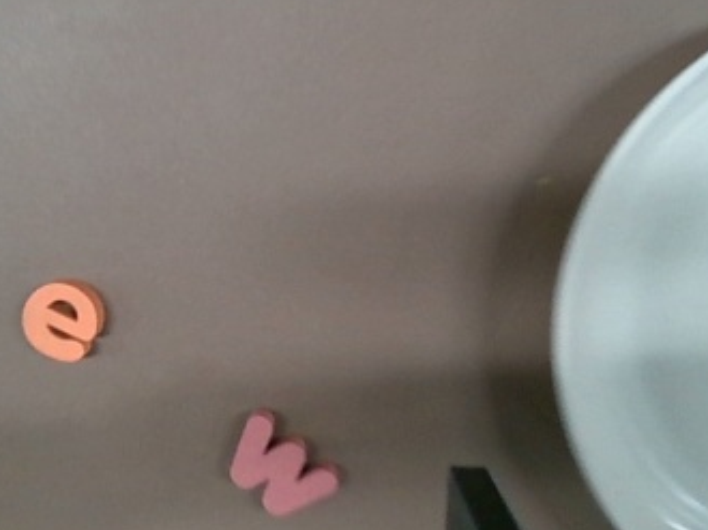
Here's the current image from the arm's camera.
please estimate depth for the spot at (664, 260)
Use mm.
264 mm.
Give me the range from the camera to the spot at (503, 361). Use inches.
10.9 in.
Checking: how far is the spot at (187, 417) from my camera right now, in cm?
28.0 cm.
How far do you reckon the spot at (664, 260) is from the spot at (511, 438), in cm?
7.4 cm.
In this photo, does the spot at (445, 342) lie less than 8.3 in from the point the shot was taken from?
No.
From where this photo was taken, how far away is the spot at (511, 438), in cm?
28.2 cm.
